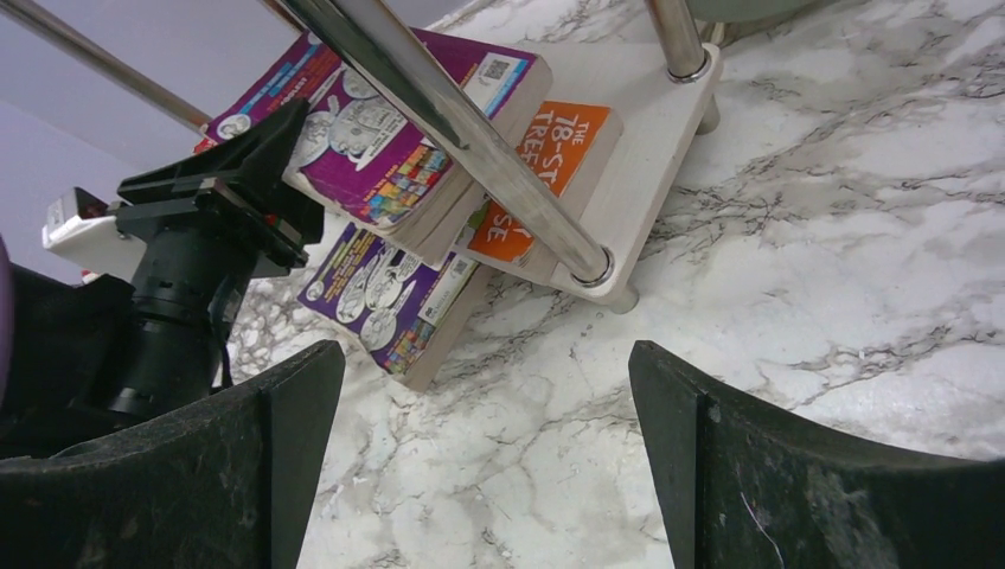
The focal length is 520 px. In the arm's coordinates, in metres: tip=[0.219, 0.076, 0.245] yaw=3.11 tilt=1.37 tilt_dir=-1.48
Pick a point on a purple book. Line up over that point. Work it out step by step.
Purple book: at (367, 162)
Spot straight below the gripper: (682, 454)
Error right in the picture ~ -0.098 m
Error up in the picture ~ 0.137 m
Picture right, in the arm's axes = (cos(yaw), sin(yaw)) = (cos(3.11), sin(3.11)) = (-1.000, 0.032)
Picture up, in the arm's axes = (-sin(yaw), cos(yaw)) = (-0.032, -1.000)
Move = error right * picture right + error up * picture up = -0.098 * (-1.000, 0.032) + 0.137 * (-0.032, -1.000) = (0.094, -0.140) m
Goal = tip + move = (0.219, 0.076) + (0.094, -0.140) = (0.313, -0.064) m
Distance to move = sqrt(0.094**2 + (-0.140)**2) = 0.169 m
Lined up before moving (within 0.02 m)? 0.169 >= 0.02, so no
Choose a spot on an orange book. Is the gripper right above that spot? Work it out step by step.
Orange book: at (570, 139)
Spot straight below the gripper: (682, 454)
Error right in the picture ~ -0.020 m
Error up in the picture ~ 0.199 m
Picture right, in the arm's axes = (cos(yaw), sin(yaw)) = (cos(3.11), sin(3.11)) = (-1.000, 0.032)
Picture up, in the arm's axes = (-sin(yaw), cos(yaw)) = (-0.032, -1.000)
Move = error right * picture right + error up * picture up = -0.020 * (-1.000, 0.032) + 0.199 * (-0.032, -1.000) = (0.014, -0.200) m
Goal = tip + move = (0.219, 0.076) + (0.014, -0.200) = (0.233, -0.124) m
Distance to move = sqrt(0.014**2 + (-0.200)**2) = 0.200 m
Lined up (within 0.02 m)? 0.200 >= 0.02, so no
